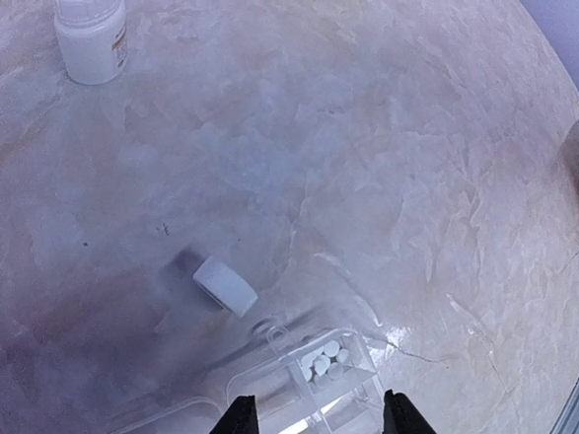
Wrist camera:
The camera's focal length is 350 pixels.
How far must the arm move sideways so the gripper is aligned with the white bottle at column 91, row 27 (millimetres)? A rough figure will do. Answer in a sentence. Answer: With respect to the gripper tips, the lateral displacement of the white bottle at column 91, row 27 is 90 millimetres left.
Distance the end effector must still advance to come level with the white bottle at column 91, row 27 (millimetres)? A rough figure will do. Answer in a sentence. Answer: The gripper's remaining advance to be level with the white bottle at column 91, row 27 is 65 millimetres.
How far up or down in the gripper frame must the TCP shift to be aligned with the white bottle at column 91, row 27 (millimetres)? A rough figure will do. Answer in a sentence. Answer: Looking through the wrist camera, the vertical separation between the gripper's forward line and the white bottle at column 91, row 27 is 118 millimetres up.
